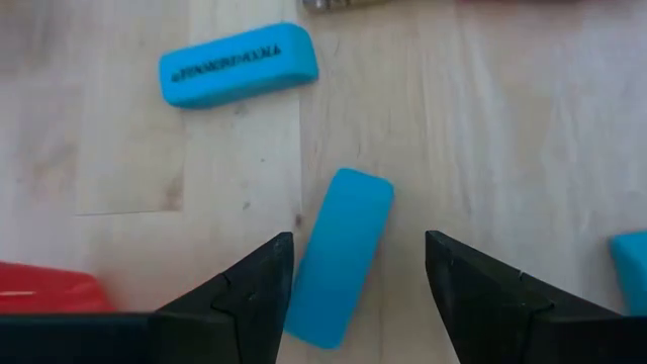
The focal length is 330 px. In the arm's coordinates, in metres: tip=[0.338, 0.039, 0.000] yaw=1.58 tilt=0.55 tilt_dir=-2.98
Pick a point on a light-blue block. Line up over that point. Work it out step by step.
Light-blue block: pixel (339, 254)
Spot straight below the gripper: (356, 243)
Gap right in the image ≈ -0.006 m
Gap up in the image ≈ -0.004 m
Image right, in the arm's axes = (cos(yaw), sin(yaw)) = (cos(1.58), sin(1.58)) = (-0.009, 1.000)
Image up, in the arm's axes = (-sin(yaw), cos(yaw)) = (-1.000, -0.009)
Move = gap right × image right + gap up × image up = -0.006 × (-0.009, 1.000) + (-0.004) × (-1.000, -0.009) = (0.004, -0.006) m
New position = tip + move = (0.338, 0.039) + (0.004, -0.006) = (0.342, 0.033) m
Distance to move = √(0.004² + (-0.006)²) = 0.007 m
Lined up before moving (within 0.02 m)? 0.007 < 0.02, so yes
